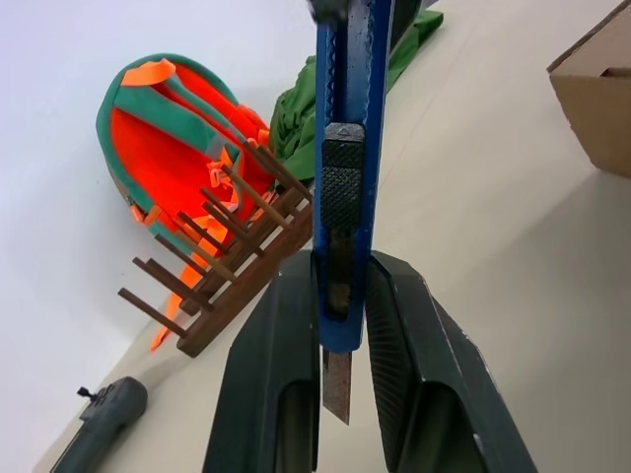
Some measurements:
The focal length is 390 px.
How far away from the viewer does the point at (x=404, y=347) sit? Use a full sentence.
Answer: In this image, the depth of the point at (x=404, y=347) is roughly 6.4 centimetres.
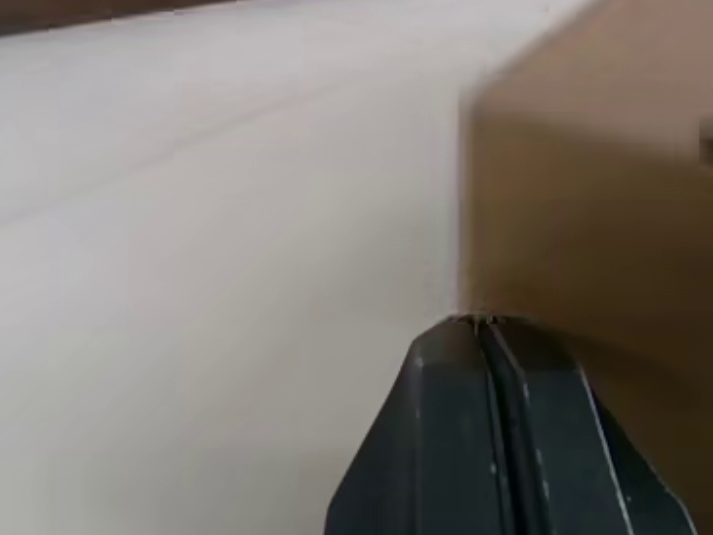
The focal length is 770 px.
How far away from the viewer does the point at (x=368, y=459) sit? Use a full sentence.
Answer: In this image, the depth of the point at (x=368, y=459) is roughly 6.9 centimetres.
